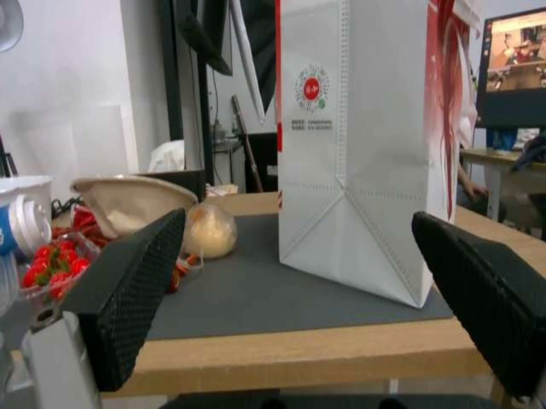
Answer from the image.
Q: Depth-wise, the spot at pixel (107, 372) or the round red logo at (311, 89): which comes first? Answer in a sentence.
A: From the camera's viewpoint, the closer of the spot at pixel (107, 372) and the round red logo at (311, 89) is the spot at pixel (107, 372).
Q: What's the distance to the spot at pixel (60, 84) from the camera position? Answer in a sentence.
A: In this image, the depth of the spot at pixel (60, 84) is roughly 80.2 cm.
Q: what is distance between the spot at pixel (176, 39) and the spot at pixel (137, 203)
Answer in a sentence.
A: The spot at pixel (176, 39) and the spot at pixel (137, 203) are 72.8 cm apart.
